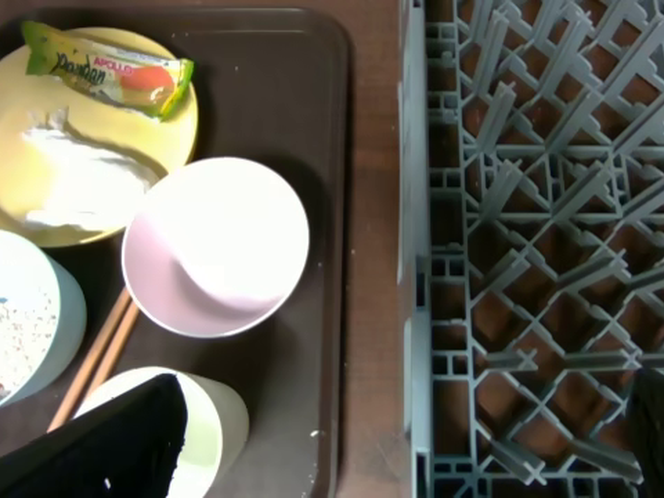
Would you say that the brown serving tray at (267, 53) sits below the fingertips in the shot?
No

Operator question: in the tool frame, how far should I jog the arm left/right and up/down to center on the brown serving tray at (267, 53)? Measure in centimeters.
Left: 11.1 centimeters, up: 6.4 centimeters

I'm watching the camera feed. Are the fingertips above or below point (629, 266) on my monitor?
Below

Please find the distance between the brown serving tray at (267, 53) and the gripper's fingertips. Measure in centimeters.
Around 36.1 centimeters

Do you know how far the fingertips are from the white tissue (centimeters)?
Around 31.0 centimeters

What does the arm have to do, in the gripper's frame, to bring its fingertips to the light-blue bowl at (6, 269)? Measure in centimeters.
Left: 26.4 centimeters, down: 6.6 centimeters, forward: 19.2 centimeters

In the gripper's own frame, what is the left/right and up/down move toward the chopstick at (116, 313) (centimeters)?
Left: 19.9 centimeters, down: 10.2 centimeters

